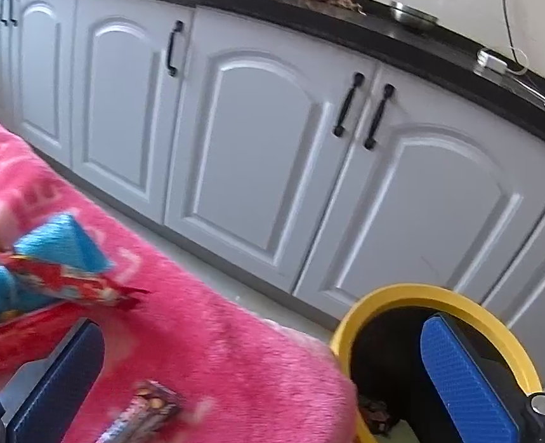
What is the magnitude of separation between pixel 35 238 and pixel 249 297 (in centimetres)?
83.4

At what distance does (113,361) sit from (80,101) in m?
0.984

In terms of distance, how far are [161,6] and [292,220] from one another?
1.861ft

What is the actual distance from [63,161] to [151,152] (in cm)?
44.3

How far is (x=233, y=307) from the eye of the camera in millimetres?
304

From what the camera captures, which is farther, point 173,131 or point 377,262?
point 173,131

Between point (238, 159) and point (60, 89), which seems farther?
point (60, 89)

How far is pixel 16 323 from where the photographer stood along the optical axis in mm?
208

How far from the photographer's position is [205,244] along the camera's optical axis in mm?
1030

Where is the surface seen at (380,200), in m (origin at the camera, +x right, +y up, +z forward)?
(0.214, 0.040, 0.750)

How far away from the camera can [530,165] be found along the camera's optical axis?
0.580 meters

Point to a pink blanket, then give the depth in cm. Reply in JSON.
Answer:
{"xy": [245, 372], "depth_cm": 25.7}

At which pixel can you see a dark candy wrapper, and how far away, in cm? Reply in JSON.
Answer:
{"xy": [129, 434], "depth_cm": 19.1}

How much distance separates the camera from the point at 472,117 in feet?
1.954

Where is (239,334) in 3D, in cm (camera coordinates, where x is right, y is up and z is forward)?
(-2.4, -8.5, 28.4)

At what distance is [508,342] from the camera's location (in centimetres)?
41.4

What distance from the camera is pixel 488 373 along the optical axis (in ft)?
0.271

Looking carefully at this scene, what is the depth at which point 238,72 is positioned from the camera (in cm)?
75.2

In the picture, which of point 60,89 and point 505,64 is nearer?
point 505,64
